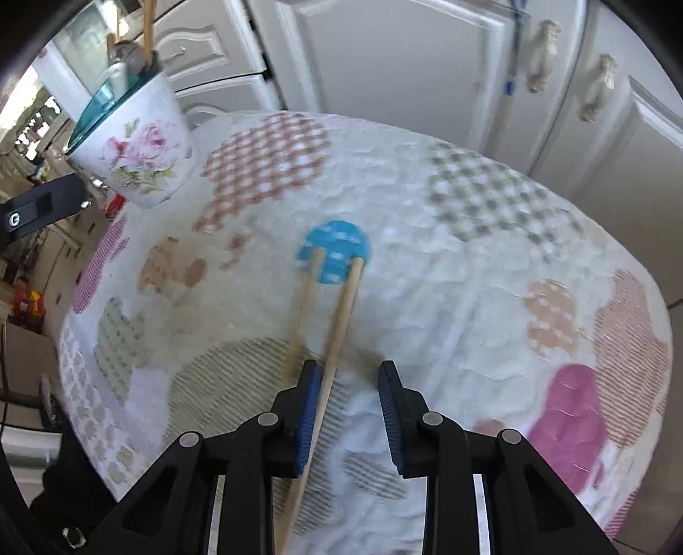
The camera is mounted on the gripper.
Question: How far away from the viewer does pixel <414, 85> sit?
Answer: 25.6 cm.

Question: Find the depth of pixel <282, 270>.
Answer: 15.1 cm.

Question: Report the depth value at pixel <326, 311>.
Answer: 13.9 cm.

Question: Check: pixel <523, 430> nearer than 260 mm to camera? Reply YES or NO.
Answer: YES.

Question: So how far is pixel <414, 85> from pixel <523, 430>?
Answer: 39.3 cm.

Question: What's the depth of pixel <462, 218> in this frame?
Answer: 14.6 cm.

